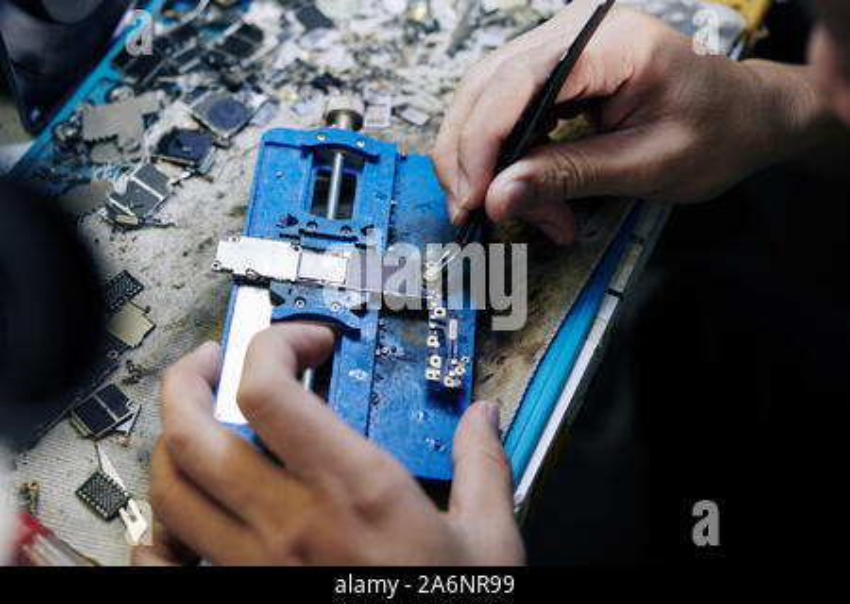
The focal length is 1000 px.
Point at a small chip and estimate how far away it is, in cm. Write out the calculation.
Position in the image: (101, 412)
Endpoints: (74, 427), (127, 399)
Apparent size = sqrt((127 - 74)^2 + (427 - 399)^2) = 60 px
Real size: about 2.2 cm
Distance from the camera = focal length * real size / apparent size = 1000 * 2.2 / 60 = 36.7 cm
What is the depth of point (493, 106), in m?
0.372
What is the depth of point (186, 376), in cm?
33.5
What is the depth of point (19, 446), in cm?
35.7
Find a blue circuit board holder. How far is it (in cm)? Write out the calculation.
Position in the image: (365, 333)
Endpoints: (312, 133), (429, 480)
Apparent size = sqrt((429 - 312)^2 + (480 - 133)^2) = 366 px
Real size: about 13.9 cm
Distance from the camera = focal length * real size / apparent size = 1000 * 13.9 / 366 = 38.0 cm
